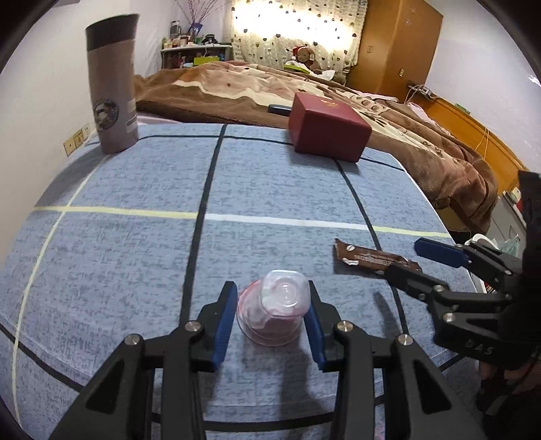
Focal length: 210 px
Operator: Between the blue gridded tablecloth at (135, 257) and the point at (358, 339), which is further from where the shot was taken?
Robot: blue gridded tablecloth at (135, 257)
Operator: distance from camera to the point at (305, 75) in centimetres?
Robot: 122.8
Operator: distance from camera to the point at (339, 209) in centimetres?
Robot: 20.0
Operator: Say the depth of the point at (92, 279). Use centimetres.
Robot: 11.1
Operator: How far is the point at (305, 75) to the point at (92, 279) in centimetres?
Robot: 170.9
Operator: Could you estimate how far the point at (355, 126) is from the camera in centimetres?
Robot: 22.7
